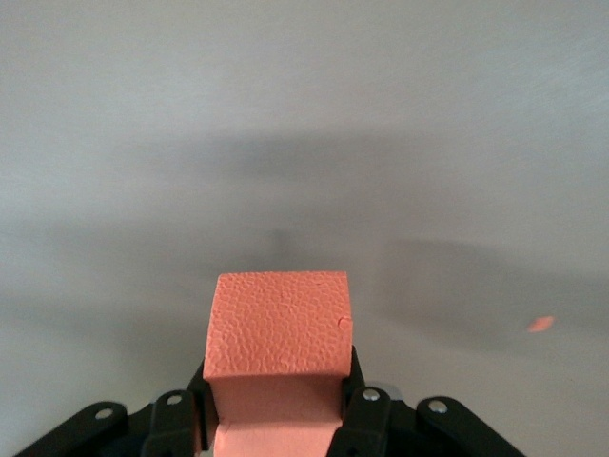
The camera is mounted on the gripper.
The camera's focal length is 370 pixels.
Query: Camera distance of the orange block @ (278, 333), in inches? No need to be exact.
Result: Roughly 5 in.
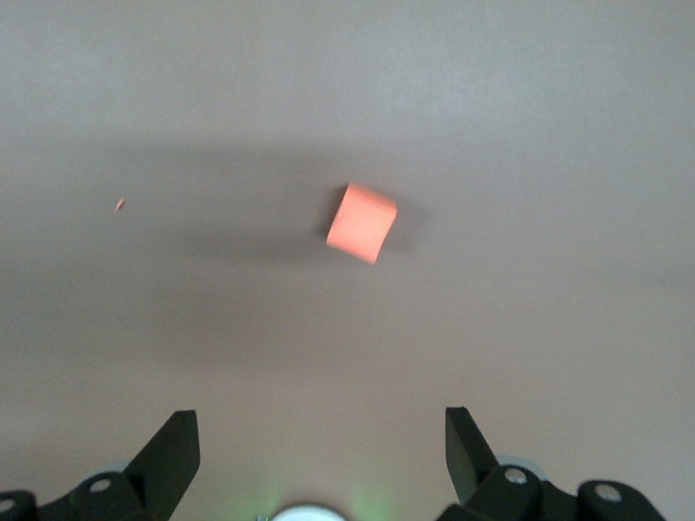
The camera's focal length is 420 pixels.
Query: Camera distance of pixel (521, 484), in inches? No need to be exact.
Result: Roughly 4 in.
